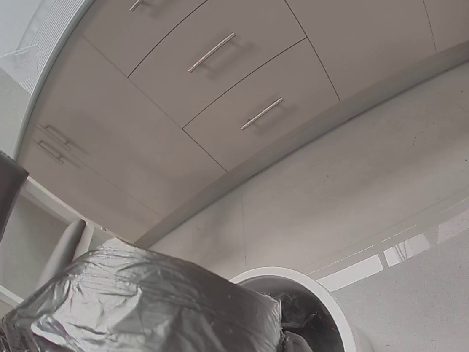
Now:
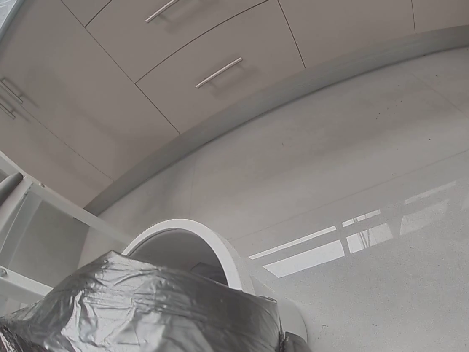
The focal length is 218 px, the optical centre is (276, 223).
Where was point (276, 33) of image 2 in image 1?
[311, 72]
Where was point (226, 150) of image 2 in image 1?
[272, 183]
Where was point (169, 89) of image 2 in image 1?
[215, 132]
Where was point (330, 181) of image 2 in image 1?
[379, 209]
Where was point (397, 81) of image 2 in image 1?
[426, 102]
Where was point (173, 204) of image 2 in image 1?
[225, 237]
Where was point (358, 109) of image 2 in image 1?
[394, 135]
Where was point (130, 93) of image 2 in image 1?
[178, 137]
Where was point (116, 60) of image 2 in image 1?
[162, 108]
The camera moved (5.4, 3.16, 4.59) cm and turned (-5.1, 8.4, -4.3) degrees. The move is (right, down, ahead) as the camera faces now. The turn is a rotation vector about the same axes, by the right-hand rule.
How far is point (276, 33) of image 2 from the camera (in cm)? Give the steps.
In image 1: (311, 72)
Lens distortion: too large to triangulate
Depth by eye ≈ 46.6 cm
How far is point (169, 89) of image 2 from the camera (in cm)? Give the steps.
In image 1: (215, 132)
Lens distortion: too large to triangulate
Depth by eye ≈ 54.3 cm
